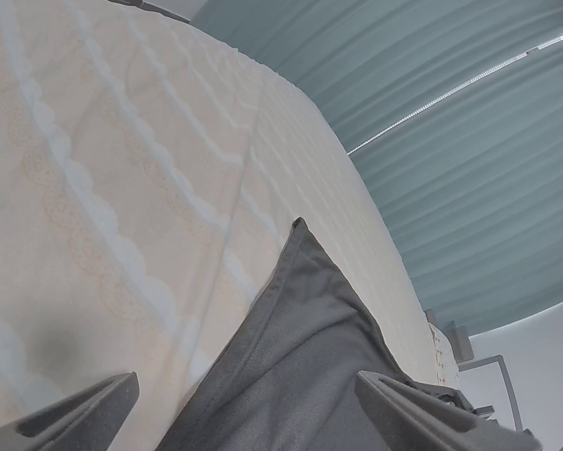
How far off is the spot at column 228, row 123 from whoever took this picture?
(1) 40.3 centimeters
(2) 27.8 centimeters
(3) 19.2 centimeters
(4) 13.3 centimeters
(2)
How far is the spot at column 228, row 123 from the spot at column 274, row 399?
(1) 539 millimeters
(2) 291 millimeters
(2)
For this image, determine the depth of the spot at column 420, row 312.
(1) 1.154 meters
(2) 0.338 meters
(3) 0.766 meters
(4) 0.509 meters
(1)
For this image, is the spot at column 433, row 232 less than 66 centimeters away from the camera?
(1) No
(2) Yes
(1)
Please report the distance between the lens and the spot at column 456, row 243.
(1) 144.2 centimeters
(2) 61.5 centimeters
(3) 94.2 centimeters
(1)
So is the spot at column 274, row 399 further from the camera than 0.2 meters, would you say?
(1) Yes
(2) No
(2)
